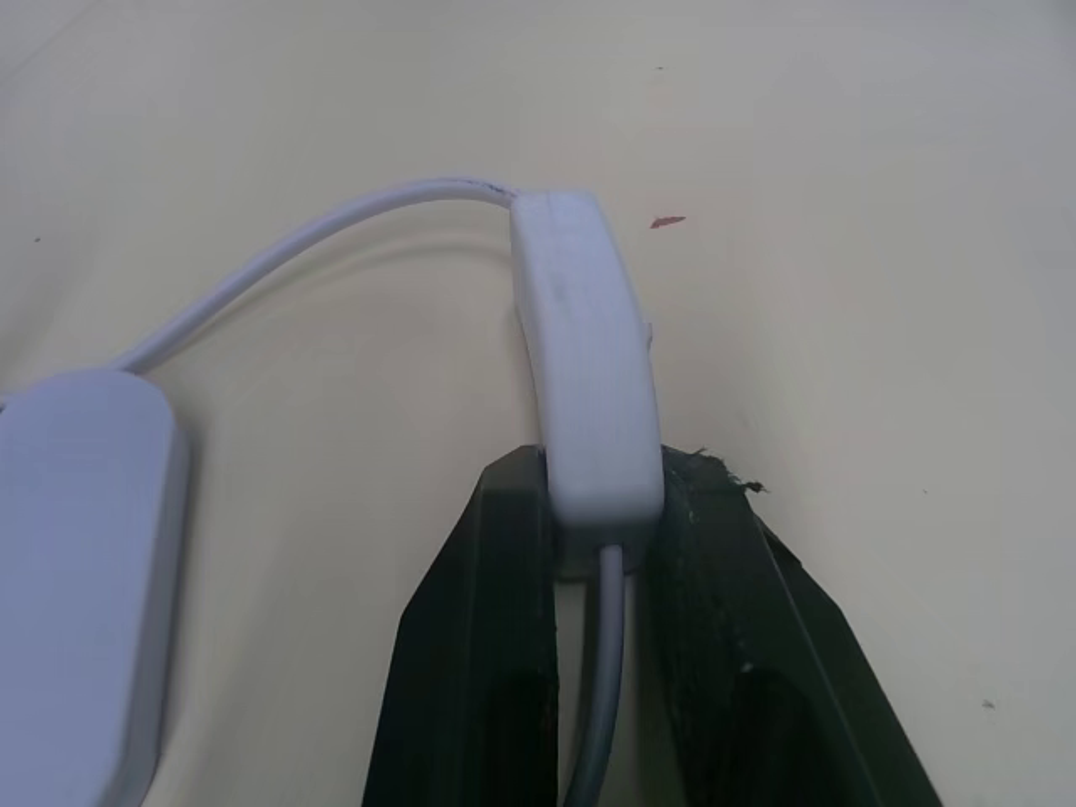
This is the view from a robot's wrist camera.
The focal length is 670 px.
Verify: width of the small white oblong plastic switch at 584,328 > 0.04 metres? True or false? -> false
